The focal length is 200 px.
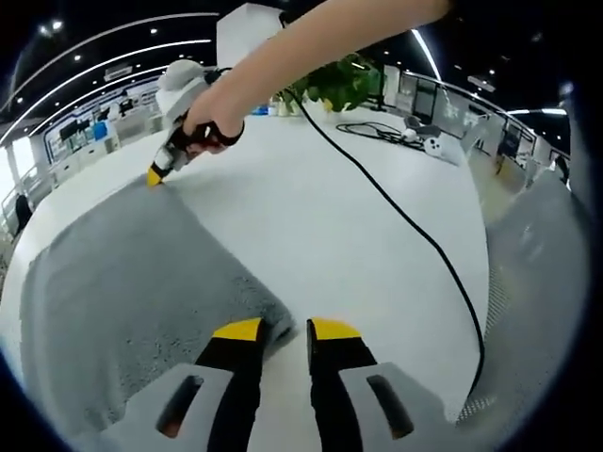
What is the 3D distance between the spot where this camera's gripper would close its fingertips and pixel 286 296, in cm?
1.8

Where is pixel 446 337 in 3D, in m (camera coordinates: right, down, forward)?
(0.119, 0.085, 0.105)

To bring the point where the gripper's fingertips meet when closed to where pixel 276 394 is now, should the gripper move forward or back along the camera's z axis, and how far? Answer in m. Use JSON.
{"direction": "back", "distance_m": 0.037}

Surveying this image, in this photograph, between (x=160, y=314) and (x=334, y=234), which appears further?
(x=334, y=234)

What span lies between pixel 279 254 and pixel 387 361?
0.123 metres

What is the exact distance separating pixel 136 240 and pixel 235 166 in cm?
20.5

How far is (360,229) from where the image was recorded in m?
0.201

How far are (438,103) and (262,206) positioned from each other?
6758 millimetres

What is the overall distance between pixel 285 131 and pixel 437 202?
43.3cm

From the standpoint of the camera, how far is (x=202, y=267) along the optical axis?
152mm

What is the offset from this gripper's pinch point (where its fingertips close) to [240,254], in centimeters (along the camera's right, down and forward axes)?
(-4.5, -2.8, 4.7)

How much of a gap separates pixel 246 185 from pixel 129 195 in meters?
0.199

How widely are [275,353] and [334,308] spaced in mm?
53

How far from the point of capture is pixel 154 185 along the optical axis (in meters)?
0.254

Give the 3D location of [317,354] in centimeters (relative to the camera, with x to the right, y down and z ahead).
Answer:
(1.0, 5.4, 7.4)

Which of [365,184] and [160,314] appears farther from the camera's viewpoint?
[365,184]

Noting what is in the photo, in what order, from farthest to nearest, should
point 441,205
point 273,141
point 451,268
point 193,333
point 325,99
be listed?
point 325,99 → point 273,141 → point 441,205 → point 451,268 → point 193,333

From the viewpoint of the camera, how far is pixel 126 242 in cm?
16.5

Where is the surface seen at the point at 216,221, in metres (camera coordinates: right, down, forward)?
(-0.085, -0.008, 0.205)

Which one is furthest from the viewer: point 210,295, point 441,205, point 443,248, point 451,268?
point 441,205

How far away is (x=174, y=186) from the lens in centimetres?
26.8

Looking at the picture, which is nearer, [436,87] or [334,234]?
[334,234]

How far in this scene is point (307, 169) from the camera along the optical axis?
12.15 inches

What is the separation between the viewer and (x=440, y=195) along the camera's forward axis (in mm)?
278

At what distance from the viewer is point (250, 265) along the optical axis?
0.534 feet

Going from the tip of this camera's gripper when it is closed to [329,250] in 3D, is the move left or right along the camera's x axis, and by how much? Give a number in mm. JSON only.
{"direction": "right", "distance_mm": 34}

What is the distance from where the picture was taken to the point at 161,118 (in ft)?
5.852
